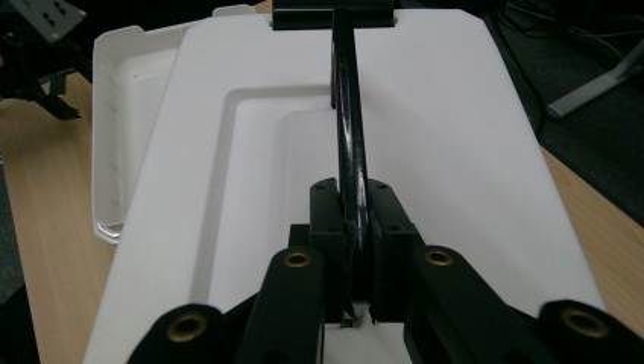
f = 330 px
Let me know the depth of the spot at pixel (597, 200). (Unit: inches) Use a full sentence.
Looking through the camera, the spot at pixel (597, 200) is about 14.9 inches away.
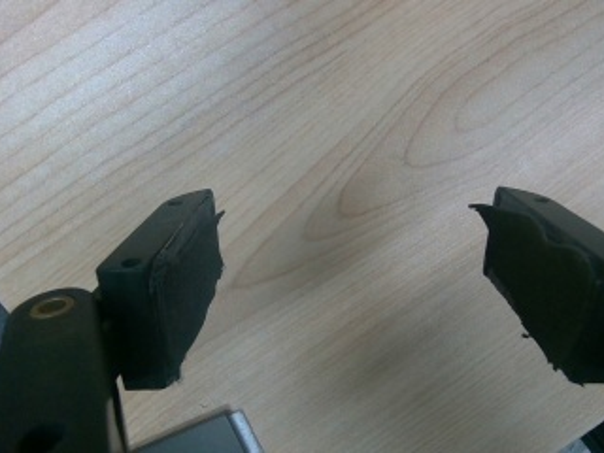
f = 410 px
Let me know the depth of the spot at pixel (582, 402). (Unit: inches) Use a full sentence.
Looking through the camera, the spot at pixel (582, 402) is about 6.2 inches away.
